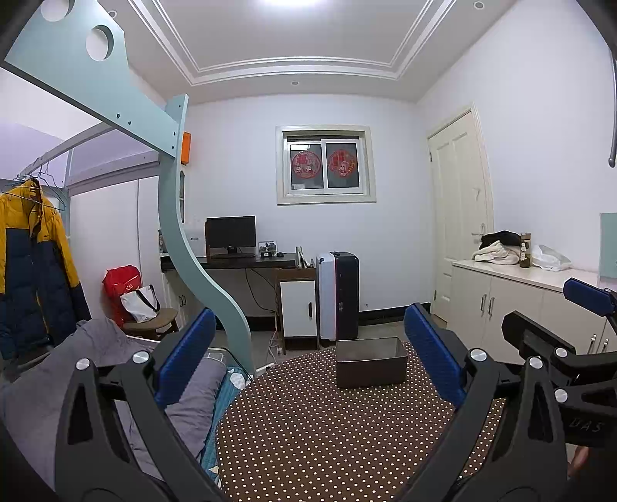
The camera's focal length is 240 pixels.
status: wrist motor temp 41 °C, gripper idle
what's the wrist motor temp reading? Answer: 41 °C
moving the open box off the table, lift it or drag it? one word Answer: Lift
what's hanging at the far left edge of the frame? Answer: It's a yellow and dark blue jacket on a hanger.
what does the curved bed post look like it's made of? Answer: Painted wood, or possibly metal
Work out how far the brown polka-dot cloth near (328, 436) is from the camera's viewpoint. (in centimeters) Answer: About 27 centimeters
